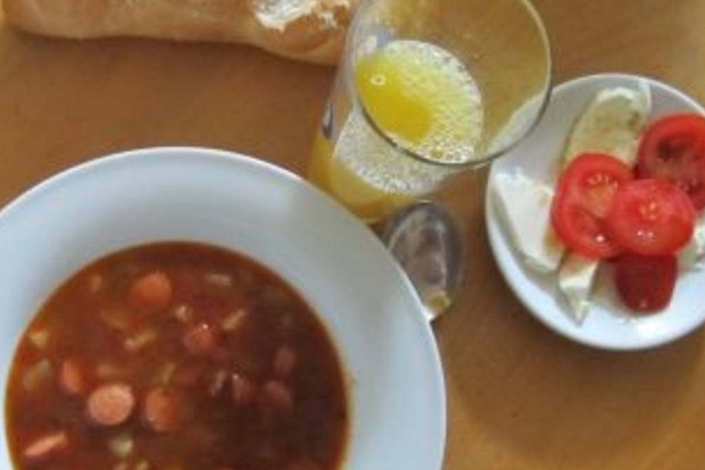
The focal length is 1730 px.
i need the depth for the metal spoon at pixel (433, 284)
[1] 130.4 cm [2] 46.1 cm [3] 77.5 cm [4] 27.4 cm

3

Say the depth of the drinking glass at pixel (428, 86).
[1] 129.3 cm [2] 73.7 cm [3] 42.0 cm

2

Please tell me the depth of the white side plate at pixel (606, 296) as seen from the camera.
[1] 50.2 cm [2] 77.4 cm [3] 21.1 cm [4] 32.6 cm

2

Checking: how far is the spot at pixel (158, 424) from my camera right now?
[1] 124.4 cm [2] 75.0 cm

2

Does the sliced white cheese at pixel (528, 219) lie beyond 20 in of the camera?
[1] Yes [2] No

1

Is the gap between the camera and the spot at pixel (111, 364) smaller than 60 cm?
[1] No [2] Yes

1

